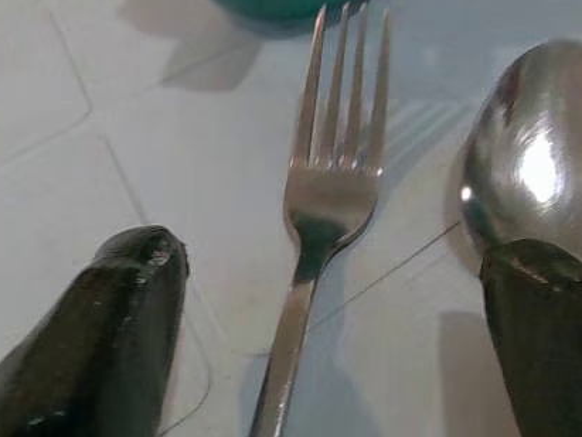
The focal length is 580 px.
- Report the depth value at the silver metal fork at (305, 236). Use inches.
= 5.2
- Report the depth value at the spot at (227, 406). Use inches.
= 4.4
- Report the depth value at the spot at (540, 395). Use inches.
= 3.3
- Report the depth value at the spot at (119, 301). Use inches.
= 2.9
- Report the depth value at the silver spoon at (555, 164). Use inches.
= 4.7
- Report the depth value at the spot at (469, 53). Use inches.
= 7.1
